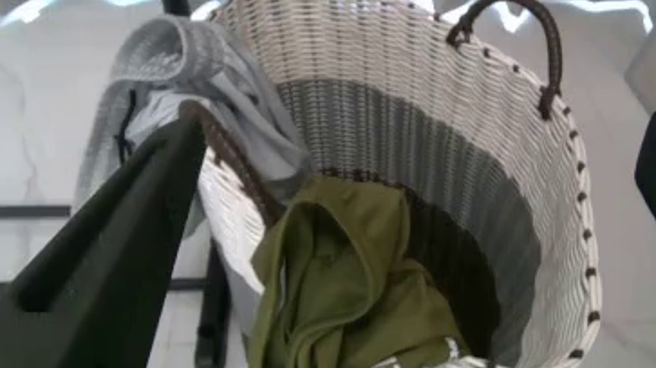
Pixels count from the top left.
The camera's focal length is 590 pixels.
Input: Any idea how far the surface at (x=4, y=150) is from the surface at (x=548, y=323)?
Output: Approximately 95.9 centimeters.
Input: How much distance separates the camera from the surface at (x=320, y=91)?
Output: Approximately 78.5 centimeters.
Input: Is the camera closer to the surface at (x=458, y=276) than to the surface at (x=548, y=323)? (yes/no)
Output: No.
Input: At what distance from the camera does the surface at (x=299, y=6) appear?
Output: Approximately 70.0 centimeters.
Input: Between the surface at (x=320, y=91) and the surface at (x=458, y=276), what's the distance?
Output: Approximately 30.5 centimeters.
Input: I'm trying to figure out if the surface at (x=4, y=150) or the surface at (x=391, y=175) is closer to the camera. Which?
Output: The surface at (x=391, y=175).
